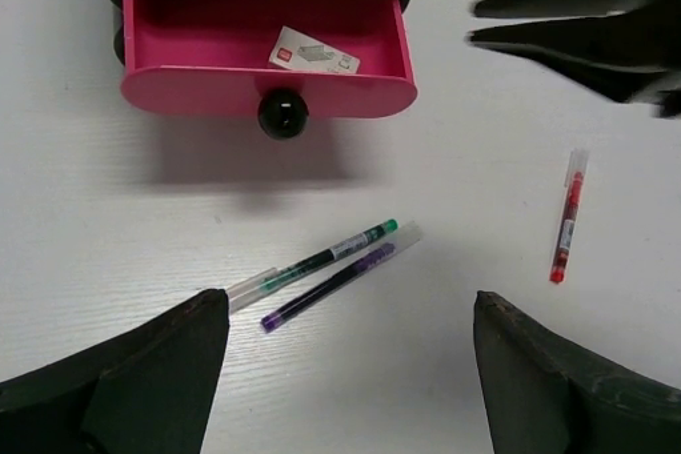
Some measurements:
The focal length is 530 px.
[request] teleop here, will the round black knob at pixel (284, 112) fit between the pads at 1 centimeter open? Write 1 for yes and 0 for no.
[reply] 0
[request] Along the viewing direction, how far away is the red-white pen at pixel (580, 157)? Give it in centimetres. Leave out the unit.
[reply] 49.3
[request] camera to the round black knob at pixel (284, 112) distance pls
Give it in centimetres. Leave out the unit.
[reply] 30.2
